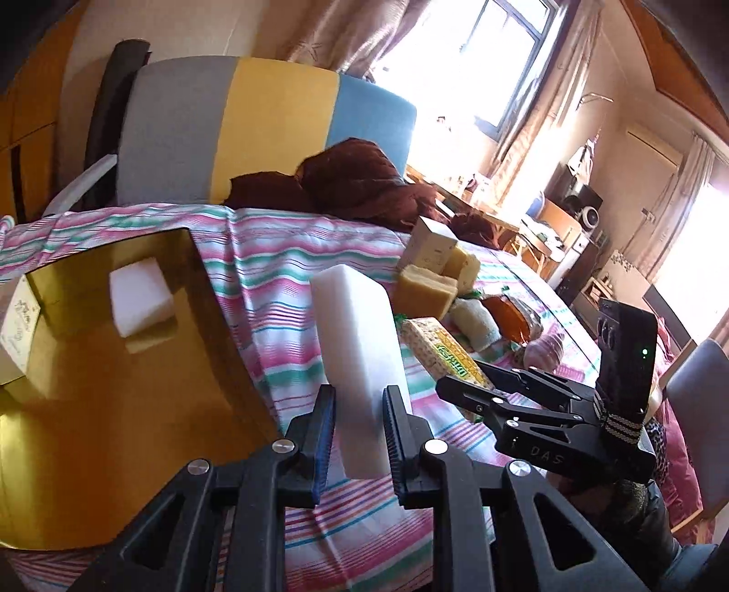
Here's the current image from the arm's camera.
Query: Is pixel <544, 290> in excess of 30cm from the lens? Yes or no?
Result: yes
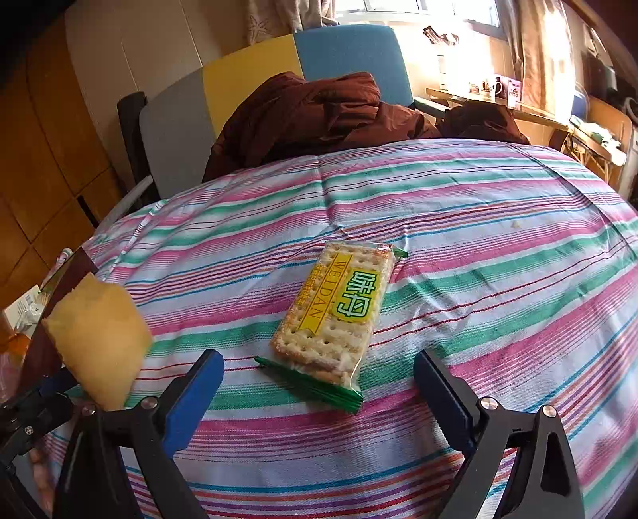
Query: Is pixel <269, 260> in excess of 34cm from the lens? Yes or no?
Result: no
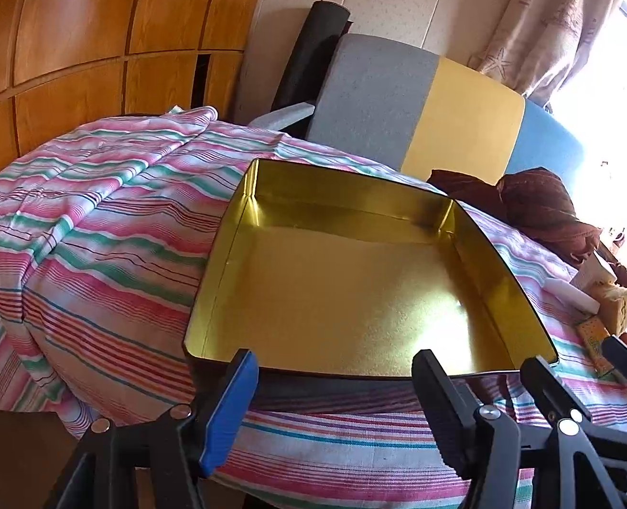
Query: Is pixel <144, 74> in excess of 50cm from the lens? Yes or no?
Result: yes
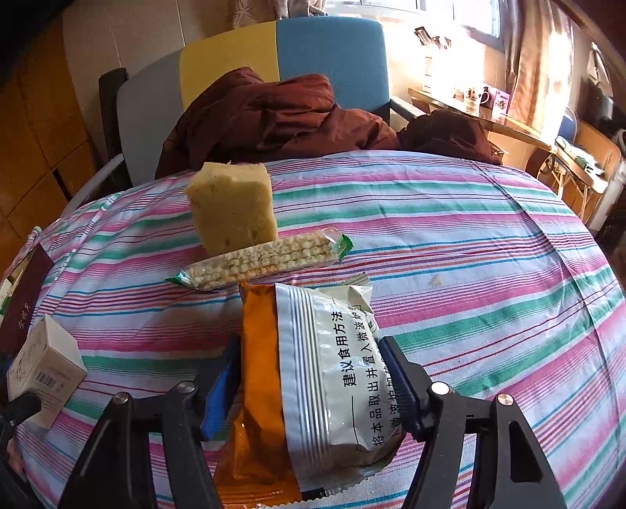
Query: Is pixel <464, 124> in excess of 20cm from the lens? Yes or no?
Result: yes
